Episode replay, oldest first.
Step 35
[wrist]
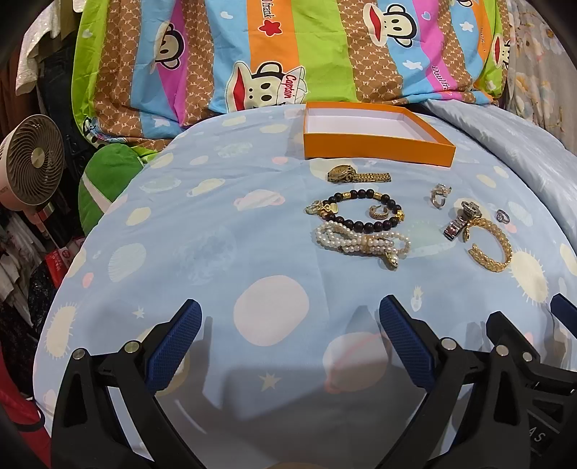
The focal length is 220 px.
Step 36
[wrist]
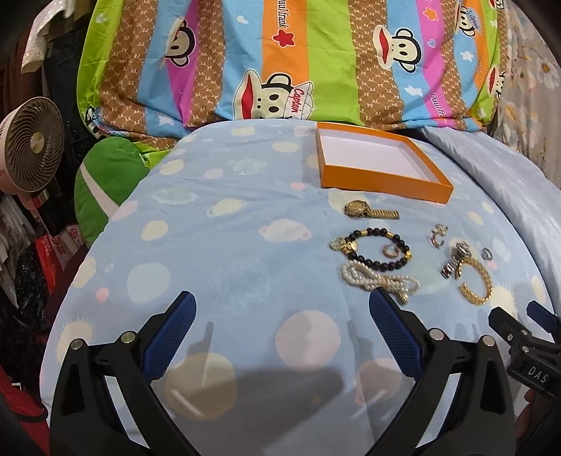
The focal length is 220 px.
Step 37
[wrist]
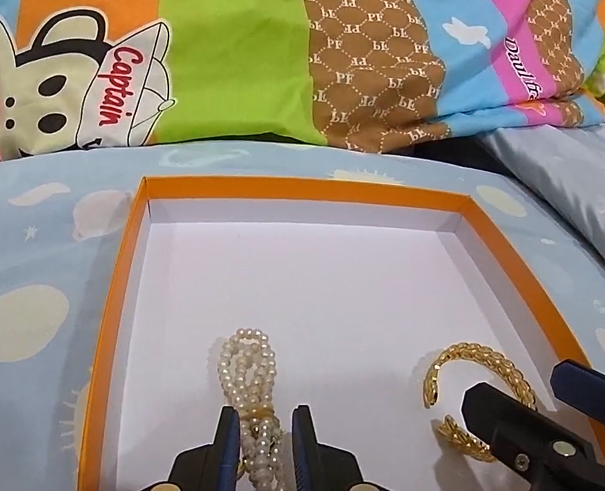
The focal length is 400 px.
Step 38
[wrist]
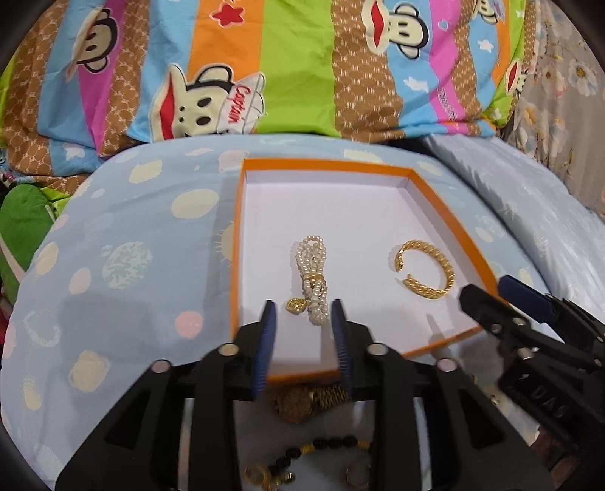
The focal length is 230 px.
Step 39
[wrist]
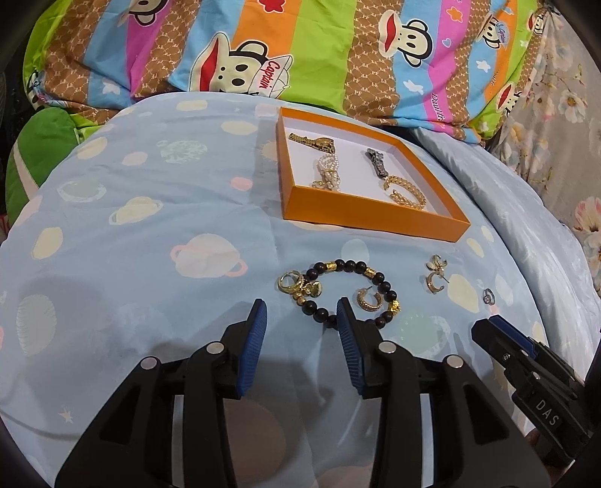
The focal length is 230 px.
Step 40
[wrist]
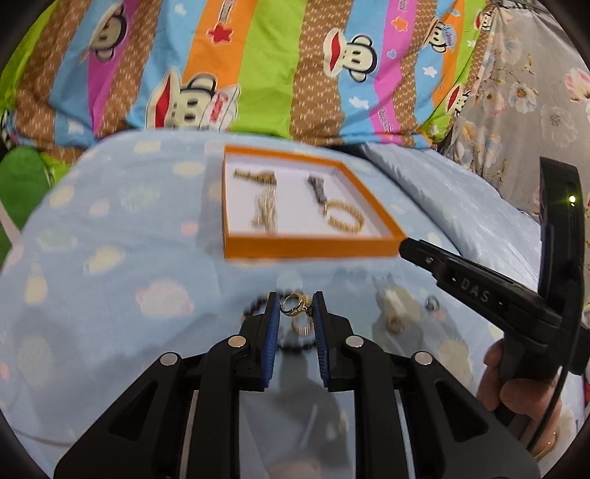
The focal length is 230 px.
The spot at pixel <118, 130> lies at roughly 14.2 inches from the camera.
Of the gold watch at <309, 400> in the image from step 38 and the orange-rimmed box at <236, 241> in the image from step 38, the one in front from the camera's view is the gold watch.
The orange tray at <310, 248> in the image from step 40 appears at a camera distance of 8.4 inches.
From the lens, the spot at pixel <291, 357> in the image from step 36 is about 5.1 inches away.
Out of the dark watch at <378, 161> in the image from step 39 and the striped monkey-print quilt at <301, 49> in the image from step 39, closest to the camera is the dark watch.
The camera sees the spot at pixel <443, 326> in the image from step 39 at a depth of 5.9 inches.
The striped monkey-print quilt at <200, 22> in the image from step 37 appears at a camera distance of 12.9 inches.
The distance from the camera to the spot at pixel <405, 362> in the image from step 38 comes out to 2.7 inches.
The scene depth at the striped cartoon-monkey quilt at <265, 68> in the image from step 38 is 13.2 inches.
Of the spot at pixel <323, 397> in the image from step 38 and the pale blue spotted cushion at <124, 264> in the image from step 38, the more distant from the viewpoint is the pale blue spotted cushion at <124, 264> in the image from step 38.
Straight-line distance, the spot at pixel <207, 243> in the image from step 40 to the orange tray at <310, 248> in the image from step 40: 3.9 inches.
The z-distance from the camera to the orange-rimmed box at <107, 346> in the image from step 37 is 5.1 inches.
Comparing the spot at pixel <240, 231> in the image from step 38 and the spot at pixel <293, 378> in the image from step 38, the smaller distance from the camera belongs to the spot at pixel <293, 378> in the image from step 38.
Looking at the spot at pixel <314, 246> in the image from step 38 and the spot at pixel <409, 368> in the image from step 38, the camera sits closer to the spot at pixel <409, 368> in the image from step 38.
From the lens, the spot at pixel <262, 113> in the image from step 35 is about 16.8 inches away.
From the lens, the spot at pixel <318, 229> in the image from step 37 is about 9.5 inches away.
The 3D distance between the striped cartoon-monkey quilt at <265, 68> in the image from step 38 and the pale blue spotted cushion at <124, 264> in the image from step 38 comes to 15.6 inches.
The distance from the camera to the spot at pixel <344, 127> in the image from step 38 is 15.2 inches.
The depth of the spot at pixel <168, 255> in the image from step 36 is 7.5 inches.
